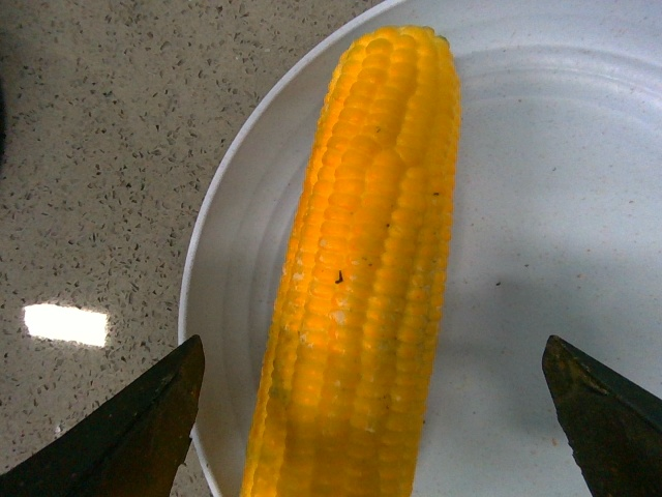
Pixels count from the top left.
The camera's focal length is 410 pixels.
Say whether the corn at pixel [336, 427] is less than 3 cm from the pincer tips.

Yes

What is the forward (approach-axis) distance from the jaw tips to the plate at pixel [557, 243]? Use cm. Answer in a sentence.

The forward offset of the plate from the gripper's fingertips along the gripper's pointing direction is 4.4 cm.

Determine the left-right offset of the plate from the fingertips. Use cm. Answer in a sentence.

The side offset from the fingertips to the plate works out to 6.7 cm right.

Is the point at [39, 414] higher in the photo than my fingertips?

No.

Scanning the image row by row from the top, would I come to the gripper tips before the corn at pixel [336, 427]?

Yes.

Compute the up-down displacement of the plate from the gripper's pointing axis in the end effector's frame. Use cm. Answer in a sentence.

Viewed through the wrist-mounted camera, the plate is displaced vertically from the gripper's boresight by 0.4 cm up.

